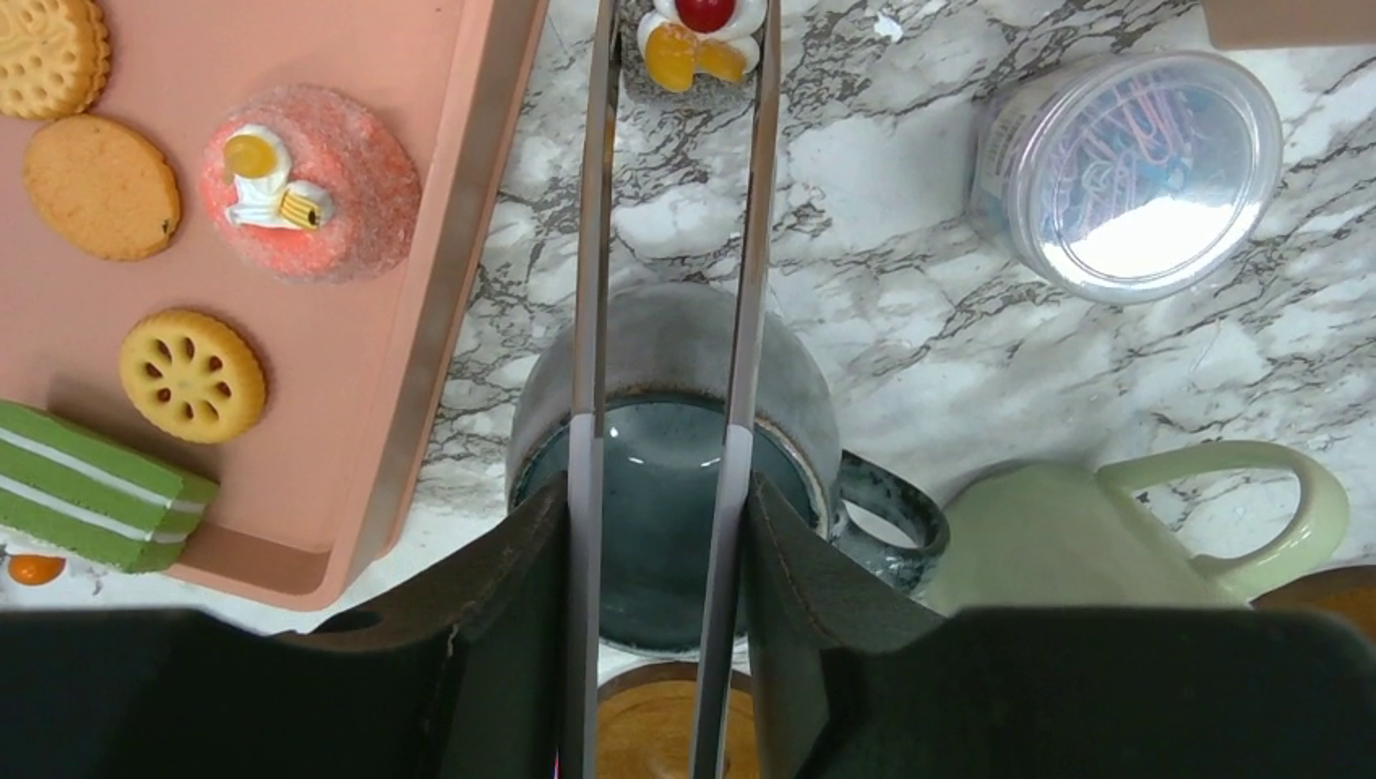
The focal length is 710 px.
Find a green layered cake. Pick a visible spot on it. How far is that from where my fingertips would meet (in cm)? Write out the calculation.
Where the fingertips would meet: at (660, 486), depth ≈ 14.9 cm
Green layered cake: at (90, 487), depth ≈ 22.0 cm
Ahead = object depth - fingertip depth = 22.0 - 14.9 = 7.1 cm
Right of the fingertips ≈ -18.4 cm
Down from the fingertips ≈ 1.0 cm
Distance = sqrt(ahead^2 + right^2 + down^2) = sqrt(7.1^2 + (-18.4)^2 + 1.0^2) = 19.7 cm
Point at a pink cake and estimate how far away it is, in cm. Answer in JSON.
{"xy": [307, 179], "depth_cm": 17.9}
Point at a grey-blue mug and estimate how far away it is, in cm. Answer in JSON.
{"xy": [666, 487], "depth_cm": 17.8}
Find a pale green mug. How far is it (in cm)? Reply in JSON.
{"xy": [1055, 536], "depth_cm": 21.8}
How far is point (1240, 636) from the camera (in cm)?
3.4
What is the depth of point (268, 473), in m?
0.25
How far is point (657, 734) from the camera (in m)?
0.31
